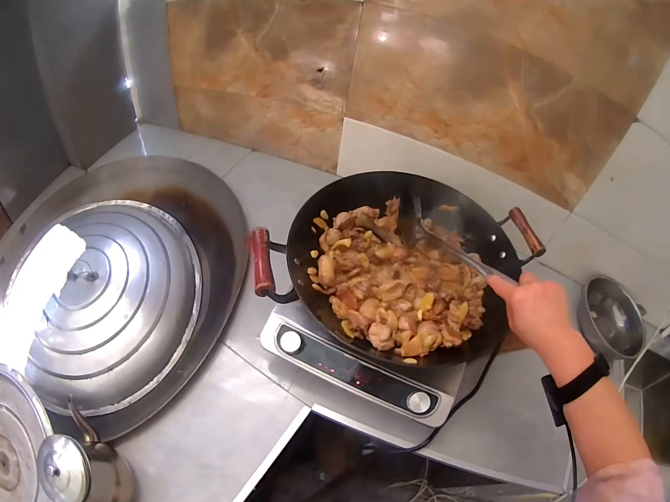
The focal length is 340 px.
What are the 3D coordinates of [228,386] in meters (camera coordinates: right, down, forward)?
(-0.193, 0.234, 0.539)

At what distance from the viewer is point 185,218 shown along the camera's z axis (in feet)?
3.095

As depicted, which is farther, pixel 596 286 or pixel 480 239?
pixel 596 286

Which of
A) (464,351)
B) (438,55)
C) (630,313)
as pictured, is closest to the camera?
(464,351)

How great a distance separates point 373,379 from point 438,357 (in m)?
0.109

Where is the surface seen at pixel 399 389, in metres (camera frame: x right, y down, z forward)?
(0.099, 0.216, 0.486)

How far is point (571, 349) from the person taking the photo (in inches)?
11.18

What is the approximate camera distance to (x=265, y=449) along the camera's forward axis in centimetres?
47.0

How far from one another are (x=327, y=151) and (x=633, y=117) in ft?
2.466

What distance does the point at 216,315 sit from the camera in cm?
75.9

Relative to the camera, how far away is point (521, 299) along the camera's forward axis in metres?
0.337

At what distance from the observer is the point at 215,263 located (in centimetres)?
83.8

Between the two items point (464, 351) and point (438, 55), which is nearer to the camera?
point (464, 351)

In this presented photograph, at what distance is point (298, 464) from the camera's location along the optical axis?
3.470 feet

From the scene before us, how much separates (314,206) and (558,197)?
55.8 centimetres

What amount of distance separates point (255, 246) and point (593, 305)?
0.853 meters

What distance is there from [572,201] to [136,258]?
1.093 metres

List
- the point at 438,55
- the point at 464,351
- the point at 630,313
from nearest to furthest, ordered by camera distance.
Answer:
1. the point at 464,351
2. the point at 438,55
3. the point at 630,313

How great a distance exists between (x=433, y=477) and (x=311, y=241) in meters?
1.029

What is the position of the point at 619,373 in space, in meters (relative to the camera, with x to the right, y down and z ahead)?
(0.756, 0.304, 0.606)

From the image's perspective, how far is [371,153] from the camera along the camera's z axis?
0.856 m

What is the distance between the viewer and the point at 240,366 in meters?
0.567
